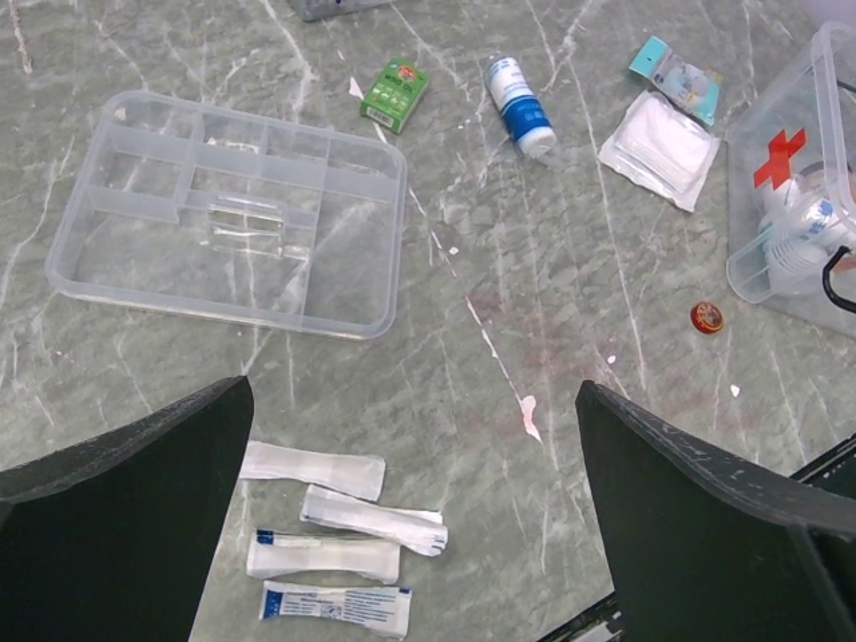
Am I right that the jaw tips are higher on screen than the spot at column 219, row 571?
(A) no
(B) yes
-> (B)
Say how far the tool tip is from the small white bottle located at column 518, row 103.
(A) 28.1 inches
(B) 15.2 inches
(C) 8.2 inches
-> (B)
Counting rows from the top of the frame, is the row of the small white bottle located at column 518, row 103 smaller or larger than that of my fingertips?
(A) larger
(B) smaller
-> (B)
